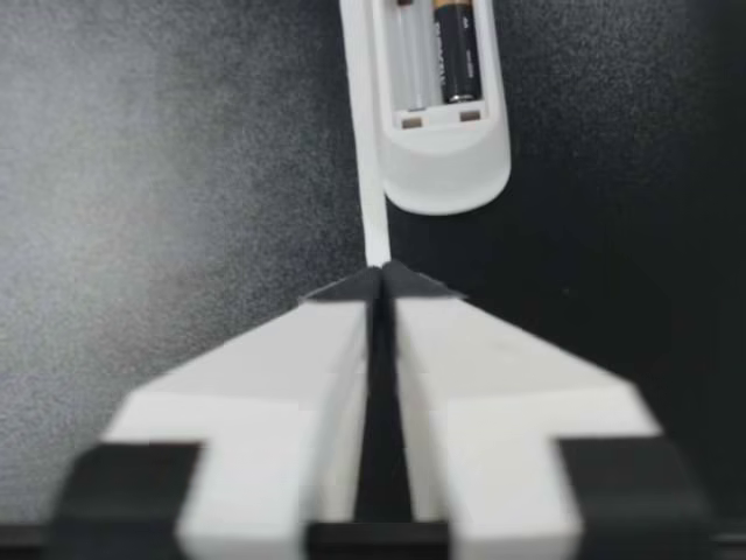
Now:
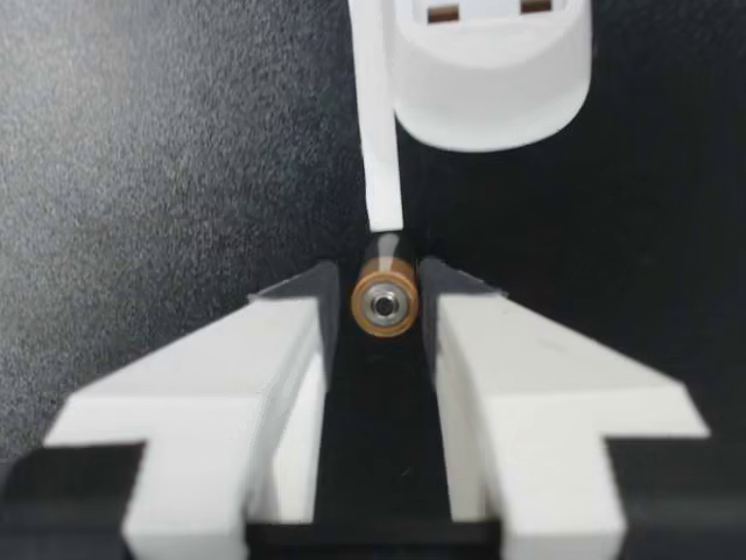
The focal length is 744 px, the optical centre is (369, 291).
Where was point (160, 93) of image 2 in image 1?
[226, 185]
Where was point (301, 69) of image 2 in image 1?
[321, 167]
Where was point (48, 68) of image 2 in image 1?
[151, 171]
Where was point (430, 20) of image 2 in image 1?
[404, 127]
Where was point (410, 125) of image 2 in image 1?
[395, 197]
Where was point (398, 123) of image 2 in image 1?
[386, 198]
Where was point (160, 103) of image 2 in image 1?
[226, 191]
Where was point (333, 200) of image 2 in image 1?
[344, 253]
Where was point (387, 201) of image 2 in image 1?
[380, 252]
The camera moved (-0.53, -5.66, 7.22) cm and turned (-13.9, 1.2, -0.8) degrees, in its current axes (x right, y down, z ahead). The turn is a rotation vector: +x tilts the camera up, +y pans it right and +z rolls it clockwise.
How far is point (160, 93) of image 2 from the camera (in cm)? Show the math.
Match in image 1: (226, 185)
Lens distortion: small
With the camera's turn undone = (226, 185) rotated by (13.9, -1.2, 0.8) degrees = (202, -13)
Disparity in y = -13 − 93 = -106 px
Pixels from centre = -13 − 291 = -304 px
Depth = (focal length × move down − pixels from centre × move ahead) ÷ disparity = (744 × (-5.66) − (-304) × 7.22) ÷ (-106) = (-4211.04 − (-2194.88)) ÷ (-106) = -2016.16 ÷ (-106) = 19.0 cm
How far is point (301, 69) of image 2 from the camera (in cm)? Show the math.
Match in image 1: (321, 167)
Lens distortion: small
With the camera's turn undone = (321, 167) rotated by (13.9, -1.2, 0.8) degrees = (304, -32)
Disparity in y = -32 − 69 = -101 px
Pixels from centre = -32 − 291 = -323 px
Depth = (focal length × move down − pixels from centre × move ahead) ÷ disparity = (744 × (-5.66) − (-323) × 7.22) ÷ (-101) = (-4211.04 − (-2332.06)) ÷ (-101) = -1878.98 ÷ (-101) = 18.6 cm
